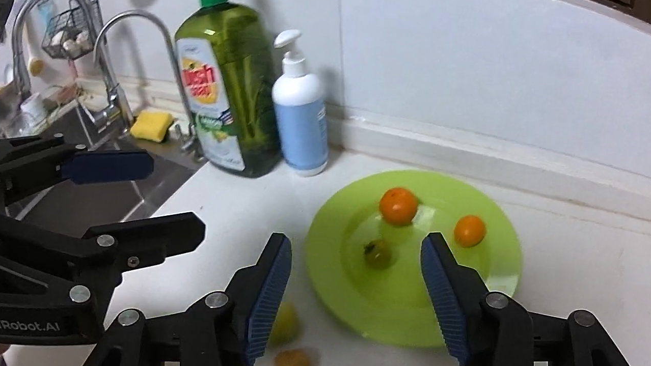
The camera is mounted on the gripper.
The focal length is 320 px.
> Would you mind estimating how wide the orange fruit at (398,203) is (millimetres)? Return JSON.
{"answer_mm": 39}
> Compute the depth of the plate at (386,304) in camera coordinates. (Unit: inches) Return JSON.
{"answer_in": 10.3}
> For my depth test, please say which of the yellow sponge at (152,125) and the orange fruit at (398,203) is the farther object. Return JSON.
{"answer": "yellow sponge"}
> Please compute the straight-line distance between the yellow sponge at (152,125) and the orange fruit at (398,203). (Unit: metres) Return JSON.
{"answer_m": 0.488}
